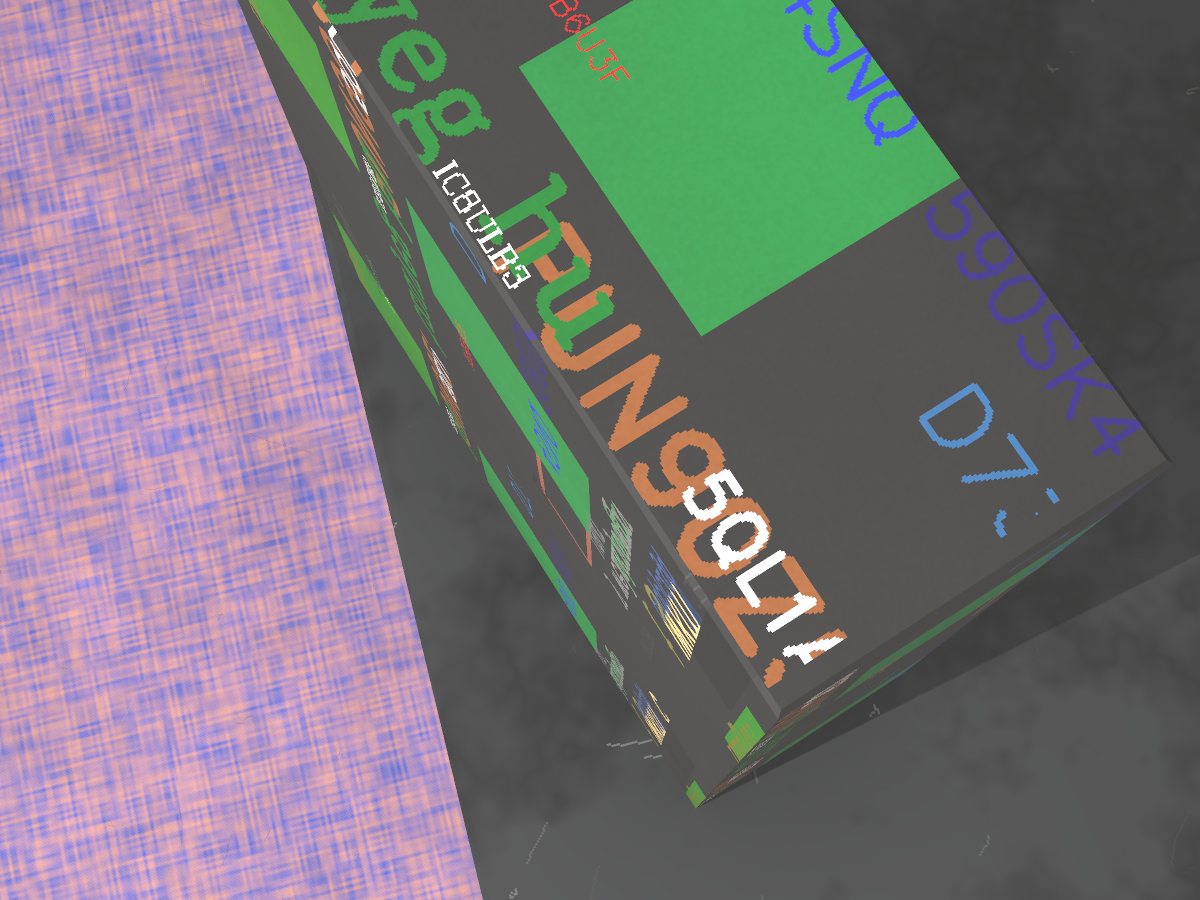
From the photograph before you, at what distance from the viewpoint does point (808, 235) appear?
0.226 m

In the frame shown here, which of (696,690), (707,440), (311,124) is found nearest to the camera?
(707,440)

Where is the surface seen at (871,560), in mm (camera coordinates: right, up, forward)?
(32, -13, 216)

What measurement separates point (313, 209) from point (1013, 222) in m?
0.724

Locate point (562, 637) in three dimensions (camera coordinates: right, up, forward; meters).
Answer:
(-0.009, -0.044, 0.427)

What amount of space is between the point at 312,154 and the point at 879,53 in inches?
6.53

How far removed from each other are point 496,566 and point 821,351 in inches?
8.60

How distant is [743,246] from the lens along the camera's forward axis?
8.88 inches

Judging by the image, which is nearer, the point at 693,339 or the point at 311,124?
the point at 693,339

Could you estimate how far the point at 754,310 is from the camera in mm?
224

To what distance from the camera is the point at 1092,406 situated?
220 mm

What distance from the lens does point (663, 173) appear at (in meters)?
0.228

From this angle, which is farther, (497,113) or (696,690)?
(696,690)

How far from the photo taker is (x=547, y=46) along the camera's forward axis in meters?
0.232

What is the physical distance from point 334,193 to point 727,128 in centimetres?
15.7

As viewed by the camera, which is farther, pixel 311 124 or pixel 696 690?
pixel 311 124

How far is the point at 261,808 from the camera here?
102.8cm

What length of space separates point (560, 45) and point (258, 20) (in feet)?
0.317

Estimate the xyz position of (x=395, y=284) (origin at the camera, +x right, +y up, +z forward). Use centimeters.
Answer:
(-4.0, 3.2, 35.8)

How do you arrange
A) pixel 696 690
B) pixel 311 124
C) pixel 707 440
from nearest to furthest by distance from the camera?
pixel 707 440, pixel 696 690, pixel 311 124

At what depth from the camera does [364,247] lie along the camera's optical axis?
1.237 ft

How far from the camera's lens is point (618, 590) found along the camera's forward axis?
11.70 inches
